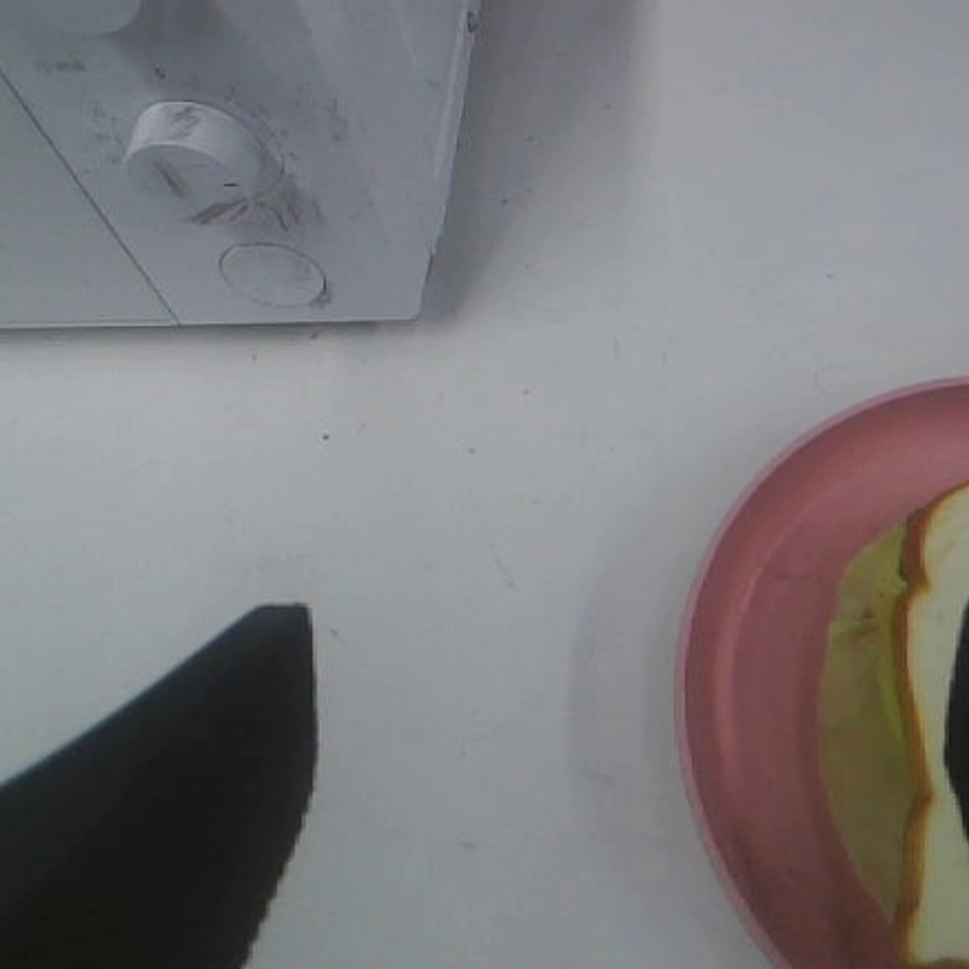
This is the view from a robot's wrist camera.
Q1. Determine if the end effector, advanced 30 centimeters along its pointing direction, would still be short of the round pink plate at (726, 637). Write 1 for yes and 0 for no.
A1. 0

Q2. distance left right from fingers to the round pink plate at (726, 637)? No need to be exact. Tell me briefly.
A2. Around 3 centimeters to the right.

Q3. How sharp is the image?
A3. It is rather soft and grainy, with little fine detail.

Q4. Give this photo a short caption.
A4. Sandwich on a plate near a white appliance

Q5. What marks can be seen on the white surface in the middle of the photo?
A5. It has scattered small dark specks and faint scuffs.

